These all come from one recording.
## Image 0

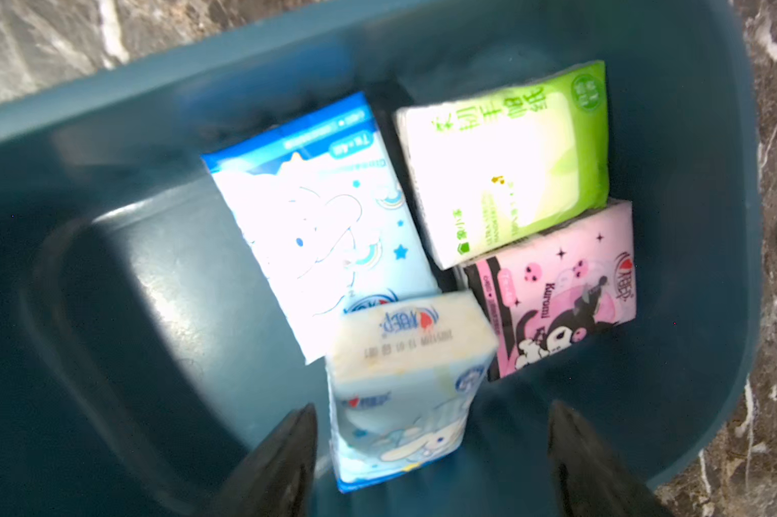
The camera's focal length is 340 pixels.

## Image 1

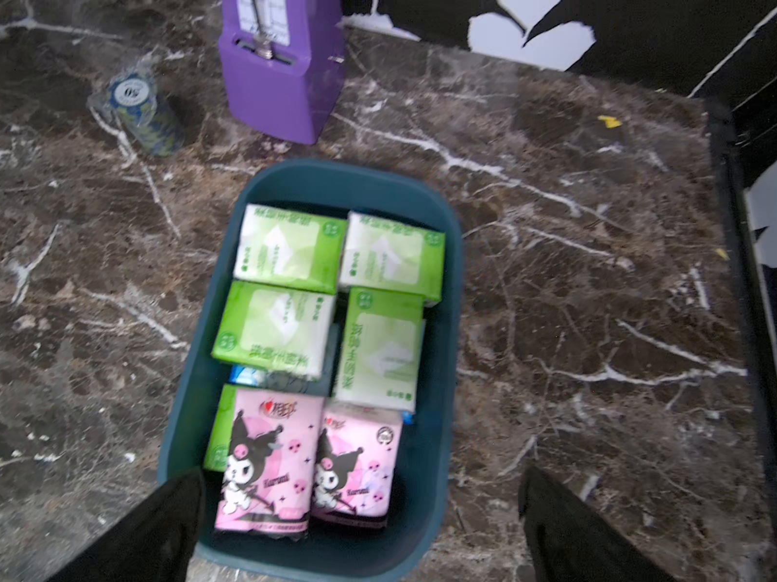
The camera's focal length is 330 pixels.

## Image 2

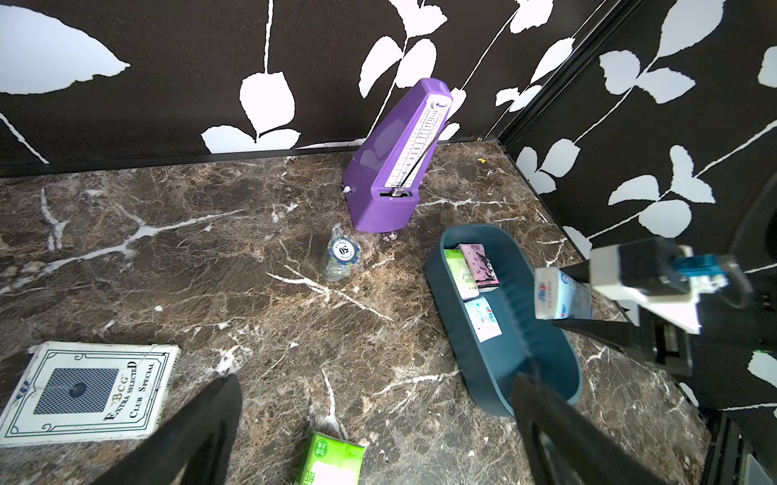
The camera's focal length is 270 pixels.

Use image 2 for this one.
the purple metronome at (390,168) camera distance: 35.3 cm
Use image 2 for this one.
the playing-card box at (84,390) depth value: 21.1 cm
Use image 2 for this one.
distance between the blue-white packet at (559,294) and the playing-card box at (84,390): 42.6 cm
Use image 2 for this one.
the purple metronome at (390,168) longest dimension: 20.2 cm
